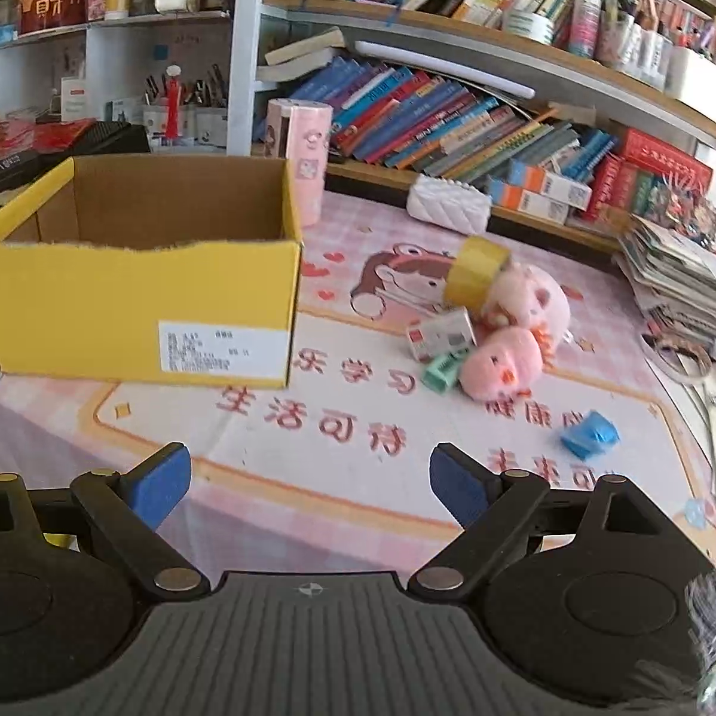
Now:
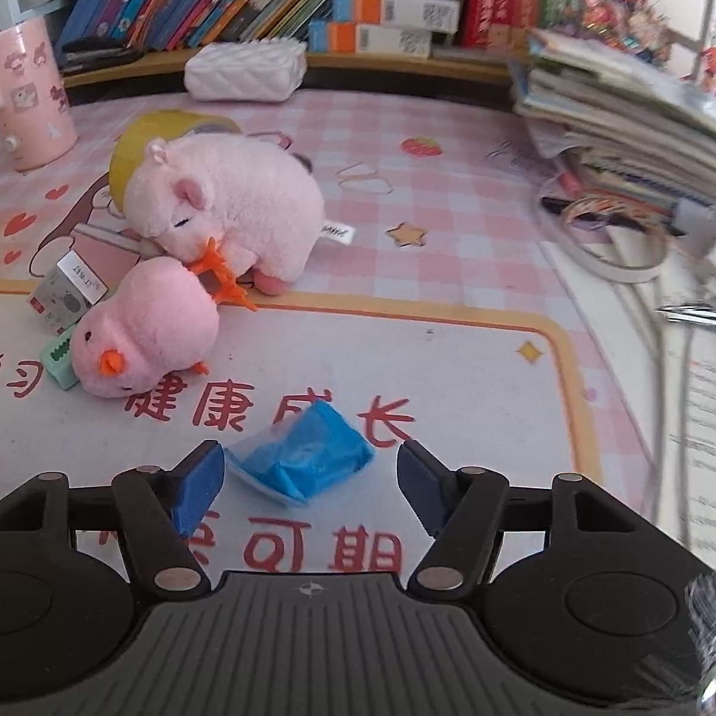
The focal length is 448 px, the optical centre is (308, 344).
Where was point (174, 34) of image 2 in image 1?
[376, 151]
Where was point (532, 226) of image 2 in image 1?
[640, 350]
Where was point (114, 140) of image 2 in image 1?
[357, 230]
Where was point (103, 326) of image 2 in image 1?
[504, 356]
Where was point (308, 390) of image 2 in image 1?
[572, 412]
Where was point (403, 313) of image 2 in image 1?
[597, 384]
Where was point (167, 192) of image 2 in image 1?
[532, 293]
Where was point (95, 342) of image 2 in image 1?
[501, 363]
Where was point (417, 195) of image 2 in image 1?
[581, 323]
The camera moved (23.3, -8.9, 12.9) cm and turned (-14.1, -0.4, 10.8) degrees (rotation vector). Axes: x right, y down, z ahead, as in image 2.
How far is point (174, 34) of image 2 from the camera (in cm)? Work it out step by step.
Match in image 1: (376, 151)
Lens distortion: too large to triangulate
Depth by eye ~ 49.9 cm
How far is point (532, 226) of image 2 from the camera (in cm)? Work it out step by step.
Match in image 1: (640, 350)
Lens distortion: too large to triangulate
Depth by eye ~ 28.6 cm
